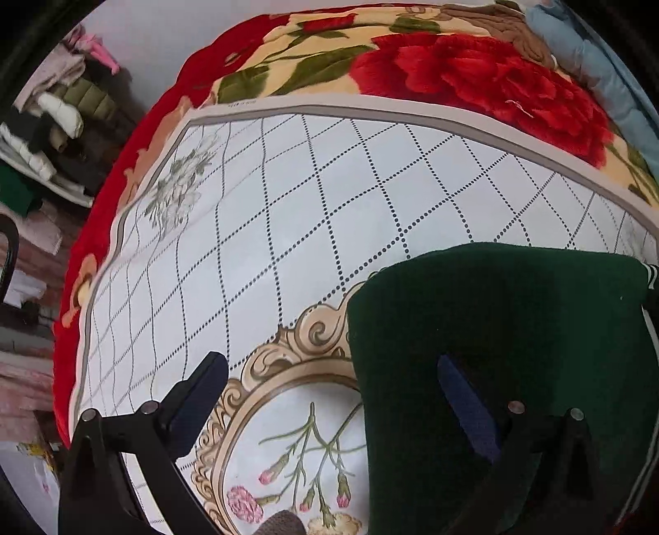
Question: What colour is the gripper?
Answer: The gripper is black.

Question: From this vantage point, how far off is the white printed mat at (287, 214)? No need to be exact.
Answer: 214 mm

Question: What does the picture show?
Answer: A black gripper is over a folded dark green cloth lying on a white quilted-pattern sheet with floral designs, with a red floral blanket behind it and clothes piled at the left.

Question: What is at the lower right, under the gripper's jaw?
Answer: A folded dark green cloth

